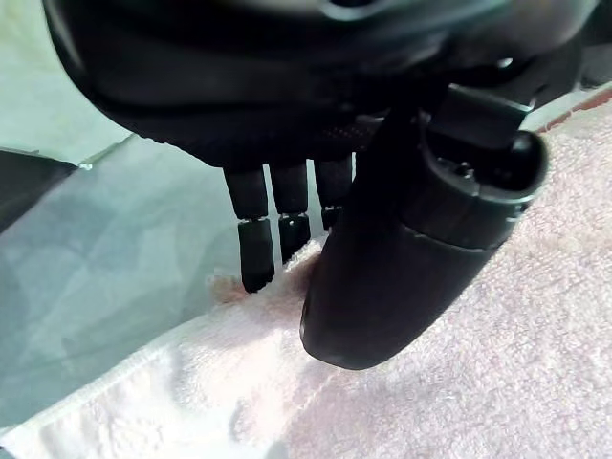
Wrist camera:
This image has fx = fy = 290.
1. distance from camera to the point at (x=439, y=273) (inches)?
about 2.6 inches
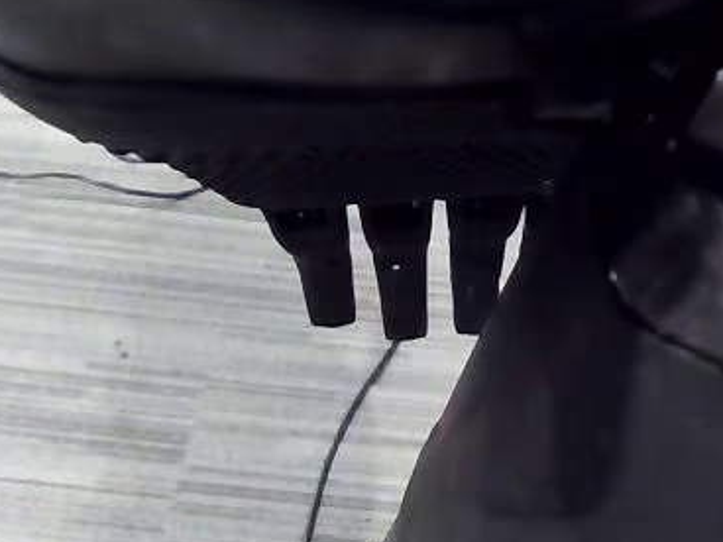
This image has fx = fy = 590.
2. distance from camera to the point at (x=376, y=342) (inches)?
about 29.2 inches
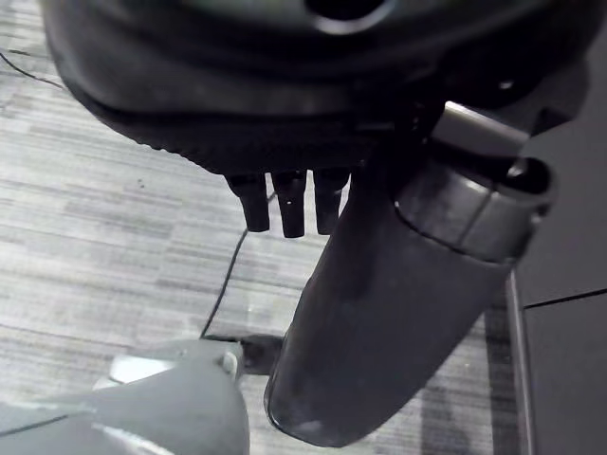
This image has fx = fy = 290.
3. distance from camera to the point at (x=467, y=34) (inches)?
about 1.6 inches
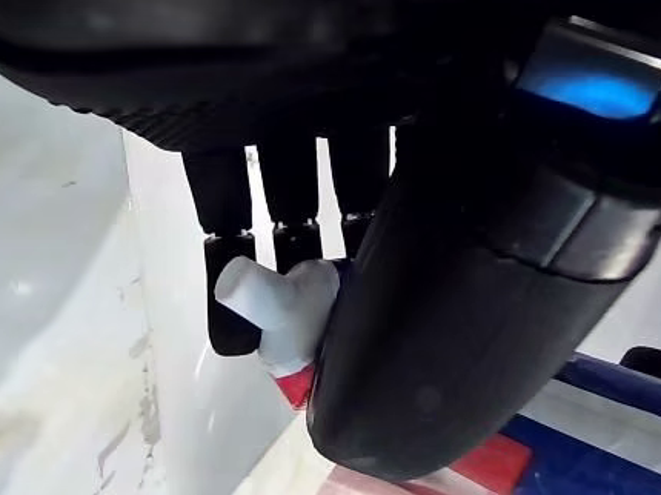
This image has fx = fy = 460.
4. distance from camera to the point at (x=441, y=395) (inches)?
about 2.4 inches
